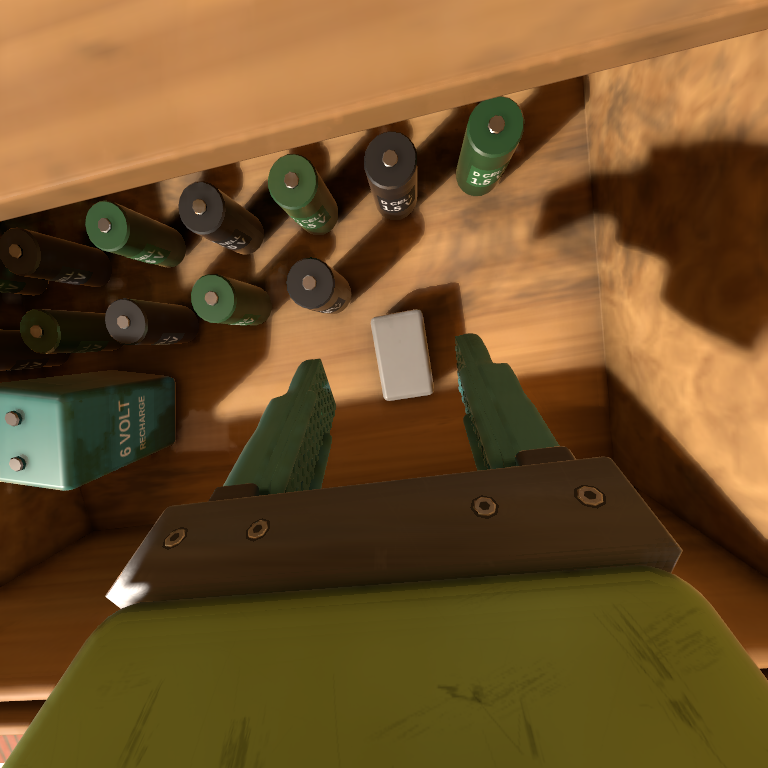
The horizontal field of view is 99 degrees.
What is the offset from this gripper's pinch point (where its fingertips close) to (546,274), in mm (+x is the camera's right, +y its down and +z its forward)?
(124, -81, 103)

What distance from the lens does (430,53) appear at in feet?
0.291

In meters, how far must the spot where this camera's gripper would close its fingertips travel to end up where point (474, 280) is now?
0.151

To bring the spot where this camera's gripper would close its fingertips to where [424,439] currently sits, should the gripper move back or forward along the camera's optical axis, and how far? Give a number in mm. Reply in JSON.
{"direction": "forward", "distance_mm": 132}

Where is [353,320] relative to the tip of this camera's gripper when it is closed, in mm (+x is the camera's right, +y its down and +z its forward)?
(-29, -49, 123)

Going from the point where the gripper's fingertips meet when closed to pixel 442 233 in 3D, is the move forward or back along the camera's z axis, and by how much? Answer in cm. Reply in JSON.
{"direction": "forward", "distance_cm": 10.6}

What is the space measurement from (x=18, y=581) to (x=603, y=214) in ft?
1.752

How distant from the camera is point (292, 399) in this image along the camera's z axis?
0.121 m

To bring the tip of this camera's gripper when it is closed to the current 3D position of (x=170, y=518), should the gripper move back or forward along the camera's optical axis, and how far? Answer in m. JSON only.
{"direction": "back", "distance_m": 0.083}

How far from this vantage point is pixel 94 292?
29.5cm

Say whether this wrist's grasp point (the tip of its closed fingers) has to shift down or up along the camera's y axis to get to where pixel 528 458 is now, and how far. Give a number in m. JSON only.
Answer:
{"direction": "down", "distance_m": 0.022}

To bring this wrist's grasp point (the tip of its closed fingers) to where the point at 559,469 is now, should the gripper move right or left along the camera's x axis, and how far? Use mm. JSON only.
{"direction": "right", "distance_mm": 30}

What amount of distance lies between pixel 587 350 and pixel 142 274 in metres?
0.384

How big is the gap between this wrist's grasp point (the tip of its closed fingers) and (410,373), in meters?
0.096

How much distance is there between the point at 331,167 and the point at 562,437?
0.952ft

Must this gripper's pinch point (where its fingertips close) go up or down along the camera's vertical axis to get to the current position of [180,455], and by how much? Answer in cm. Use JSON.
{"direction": "down", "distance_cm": 7.3}

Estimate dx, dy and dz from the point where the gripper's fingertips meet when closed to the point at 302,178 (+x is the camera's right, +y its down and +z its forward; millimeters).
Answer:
(-56, -126, 55)

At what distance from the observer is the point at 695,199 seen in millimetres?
162

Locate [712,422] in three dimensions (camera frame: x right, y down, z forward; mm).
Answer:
(173, 20, 172)

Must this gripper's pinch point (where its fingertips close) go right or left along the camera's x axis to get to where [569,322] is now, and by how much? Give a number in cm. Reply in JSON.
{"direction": "right", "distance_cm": 14.4}
